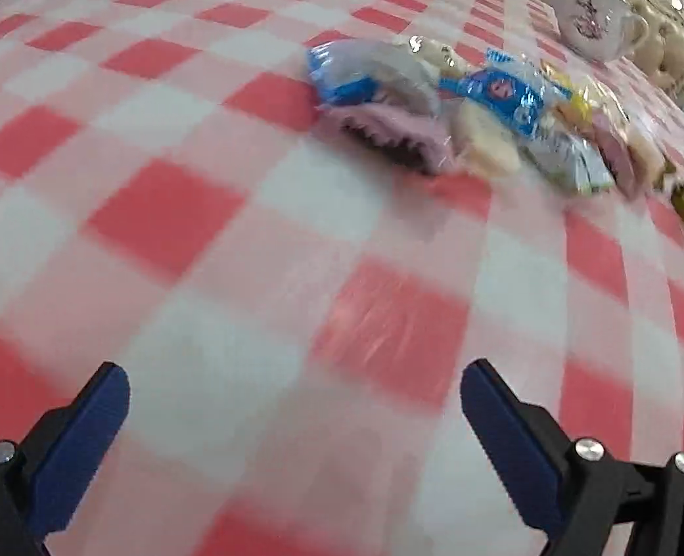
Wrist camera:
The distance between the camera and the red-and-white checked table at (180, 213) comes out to 0.167 meters.
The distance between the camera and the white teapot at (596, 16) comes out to 0.473 meters.
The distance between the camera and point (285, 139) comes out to 0.212 meters.
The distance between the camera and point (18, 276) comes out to 0.128 meters.
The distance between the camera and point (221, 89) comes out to 0.228 meters.
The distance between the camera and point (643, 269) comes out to 0.232 meters.
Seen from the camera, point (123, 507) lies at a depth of 0.099 meters.
